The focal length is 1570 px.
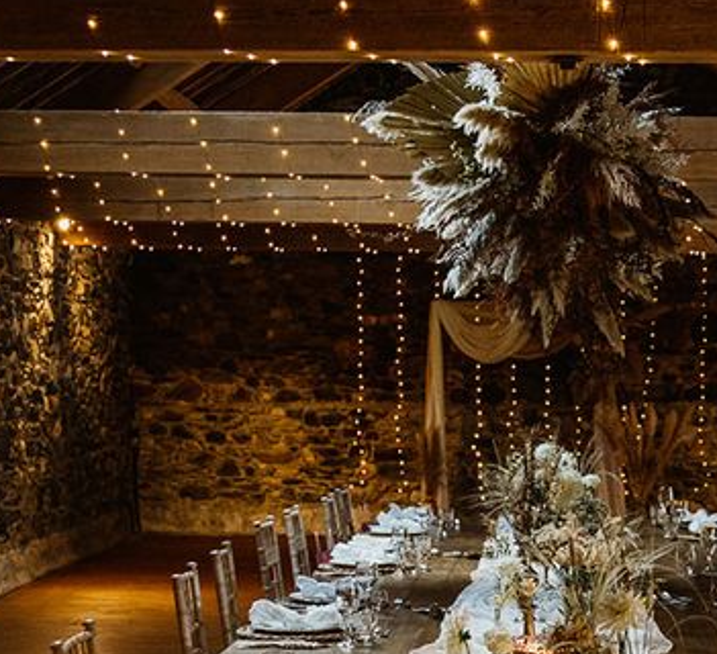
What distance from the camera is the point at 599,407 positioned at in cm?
618

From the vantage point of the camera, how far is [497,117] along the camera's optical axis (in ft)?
17.4

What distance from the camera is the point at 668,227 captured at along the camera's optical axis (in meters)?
5.33

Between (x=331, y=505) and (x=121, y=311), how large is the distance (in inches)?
277

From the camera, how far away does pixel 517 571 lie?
3.98 meters

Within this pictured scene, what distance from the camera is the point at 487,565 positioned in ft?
17.6

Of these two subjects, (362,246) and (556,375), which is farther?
(556,375)

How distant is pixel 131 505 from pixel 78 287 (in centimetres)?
247

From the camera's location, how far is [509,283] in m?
5.42

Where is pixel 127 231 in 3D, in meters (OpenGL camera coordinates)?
(-1.79, 0.73, -12.67)

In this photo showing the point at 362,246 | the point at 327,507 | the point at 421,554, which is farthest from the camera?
the point at 362,246

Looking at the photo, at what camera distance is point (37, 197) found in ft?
34.2

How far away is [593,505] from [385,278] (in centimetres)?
1006

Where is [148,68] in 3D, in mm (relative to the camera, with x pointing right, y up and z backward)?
(-1301, 1606, -10238)

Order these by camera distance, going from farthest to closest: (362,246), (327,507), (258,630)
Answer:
(362,246)
(327,507)
(258,630)

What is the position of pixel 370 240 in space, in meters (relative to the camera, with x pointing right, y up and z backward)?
(0.10, 0.65, -12.06)

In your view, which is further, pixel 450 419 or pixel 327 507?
pixel 450 419

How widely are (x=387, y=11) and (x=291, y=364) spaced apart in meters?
10.0

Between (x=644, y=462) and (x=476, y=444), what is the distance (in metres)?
6.70

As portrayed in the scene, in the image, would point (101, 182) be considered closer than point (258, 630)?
No

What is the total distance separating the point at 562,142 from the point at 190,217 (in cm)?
563

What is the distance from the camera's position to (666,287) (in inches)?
567

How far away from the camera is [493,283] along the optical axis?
557cm
